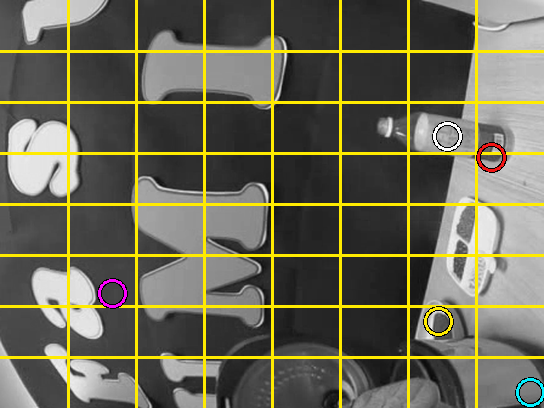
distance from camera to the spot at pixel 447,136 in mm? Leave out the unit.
518
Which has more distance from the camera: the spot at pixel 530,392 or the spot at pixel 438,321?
spot at pixel 438,321
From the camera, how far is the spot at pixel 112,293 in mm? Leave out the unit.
934
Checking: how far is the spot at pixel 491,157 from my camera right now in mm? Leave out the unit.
527
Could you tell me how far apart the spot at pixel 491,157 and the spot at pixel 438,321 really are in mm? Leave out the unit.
401
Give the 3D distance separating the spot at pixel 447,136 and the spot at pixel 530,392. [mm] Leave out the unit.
410
